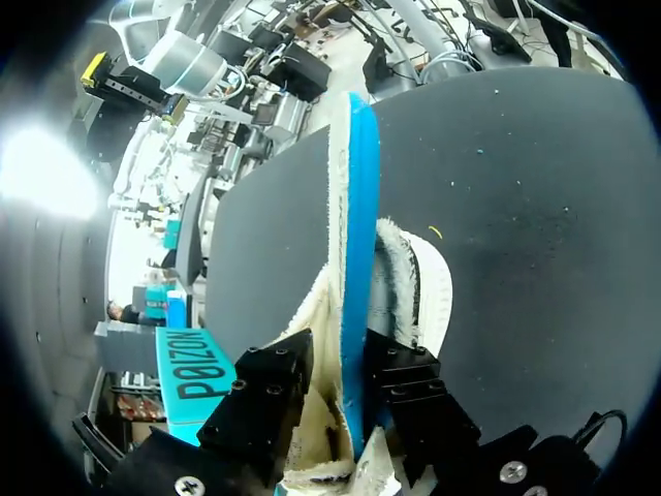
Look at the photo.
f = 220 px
Is the spot at pixel (168, 238) nearer than 91cm to the camera or not? Answer: Nope.
Q: distance between the spot at pixel (288, 168) and the spot at pixel (512, 308)? Answer: 30.8cm.
which one closer to camera, the spot at pixel (512, 308) or the spot at pixel (184, 363)? Answer: The spot at pixel (512, 308).
How far does the camera sit from the spot at pixel (312, 124)? Answer: 165.4cm.
how much farther is the spot at pixel (388, 93) compared to the spot at pixel (288, 168) Answer: 42.0cm.
How far do you reckon the spot at pixel (312, 124) is from the spot at pixel (230, 254)? Answer: 167.2cm.
